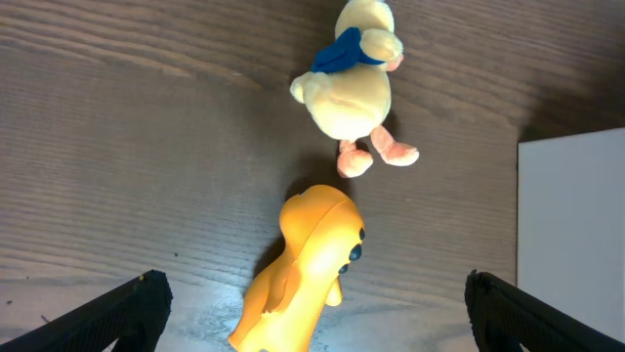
how far away is the soft toy at pixel x=344, y=88 from the camera in this shot
=> ~231 mm
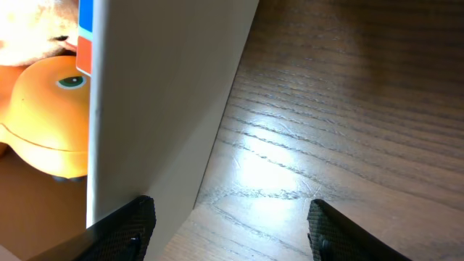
how far away is the soft toy at pixel x=44, y=89 from the camera in this shot
=> ~110 mm
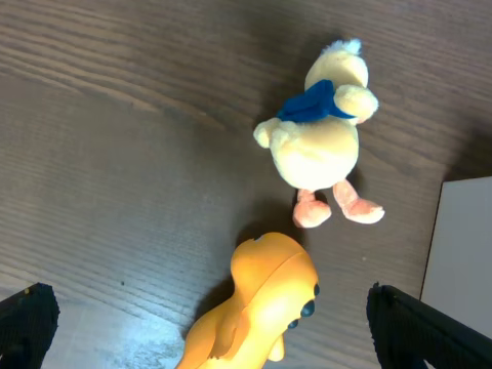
how far away is the soft toy at pixel x=310, y=137 from the camera in this shot
=> ~241 mm
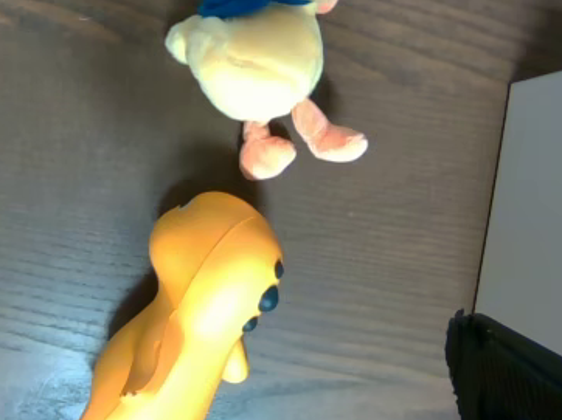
how far away is the soft toy at pixel x=246, y=44 from the camera in this shot
=> ~235 mm
